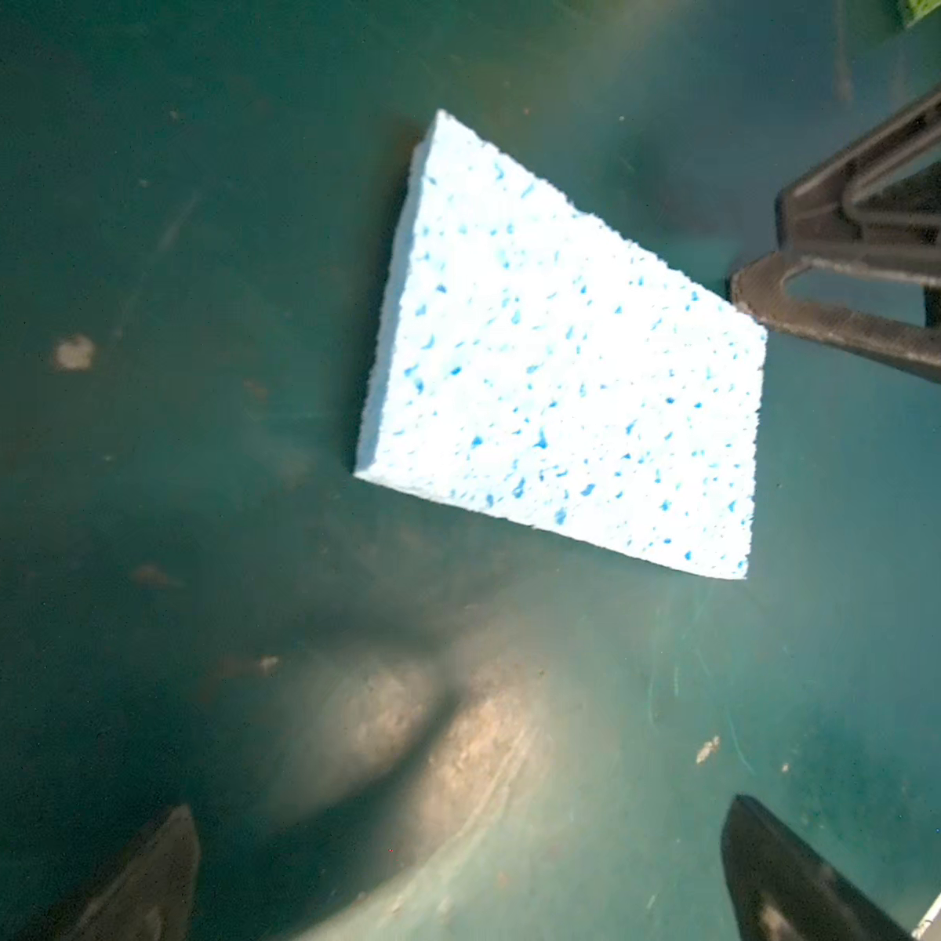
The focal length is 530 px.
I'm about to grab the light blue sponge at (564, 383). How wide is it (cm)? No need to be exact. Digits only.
8
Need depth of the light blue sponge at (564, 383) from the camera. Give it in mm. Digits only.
128
